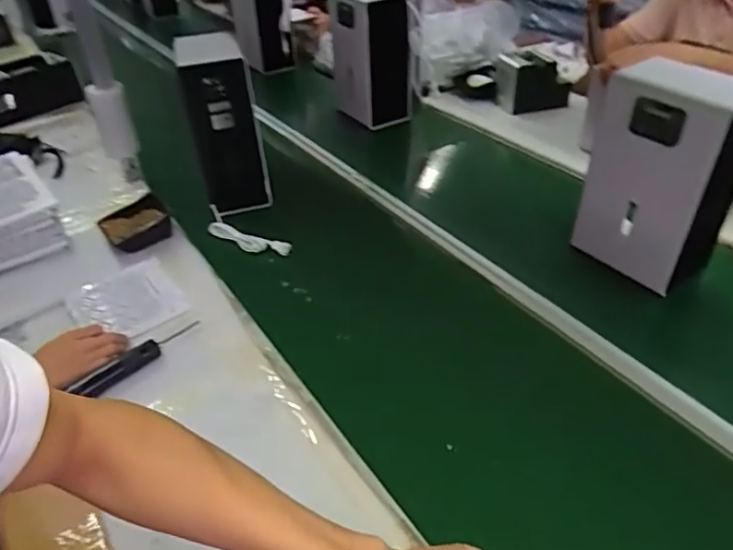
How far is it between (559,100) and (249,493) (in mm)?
1629

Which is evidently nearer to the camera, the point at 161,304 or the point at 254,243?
the point at 161,304

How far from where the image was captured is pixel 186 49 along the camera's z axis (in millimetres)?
1246

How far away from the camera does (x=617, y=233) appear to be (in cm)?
112.8

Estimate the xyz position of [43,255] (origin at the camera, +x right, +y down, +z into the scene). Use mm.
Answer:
(-682, -42, 1205)

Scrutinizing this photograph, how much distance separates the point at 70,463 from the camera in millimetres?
405

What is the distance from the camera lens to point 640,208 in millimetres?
1073

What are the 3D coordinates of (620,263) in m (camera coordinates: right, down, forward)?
(0.516, -0.023, 1.157)

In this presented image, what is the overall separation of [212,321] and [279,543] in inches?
25.04

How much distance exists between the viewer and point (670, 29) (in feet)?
5.393

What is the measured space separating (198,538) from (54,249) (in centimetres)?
98.2

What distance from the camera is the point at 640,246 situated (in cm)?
111.8

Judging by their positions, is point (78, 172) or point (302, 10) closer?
point (78, 172)

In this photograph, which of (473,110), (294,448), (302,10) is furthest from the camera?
(302,10)

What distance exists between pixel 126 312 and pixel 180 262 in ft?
0.485

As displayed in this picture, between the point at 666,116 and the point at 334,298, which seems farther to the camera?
the point at 334,298

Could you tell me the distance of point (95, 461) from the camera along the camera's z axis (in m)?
0.407

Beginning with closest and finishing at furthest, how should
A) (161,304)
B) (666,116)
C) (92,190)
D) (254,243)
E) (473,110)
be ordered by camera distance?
1. (666,116)
2. (161,304)
3. (254,243)
4. (92,190)
5. (473,110)

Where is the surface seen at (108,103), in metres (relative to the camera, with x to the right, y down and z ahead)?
(-0.599, -0.397, 1.322)

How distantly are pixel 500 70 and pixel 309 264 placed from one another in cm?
101.1

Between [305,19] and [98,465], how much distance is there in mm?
2133

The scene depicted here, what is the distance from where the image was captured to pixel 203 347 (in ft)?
3.172

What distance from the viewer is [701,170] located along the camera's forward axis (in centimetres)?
95.2
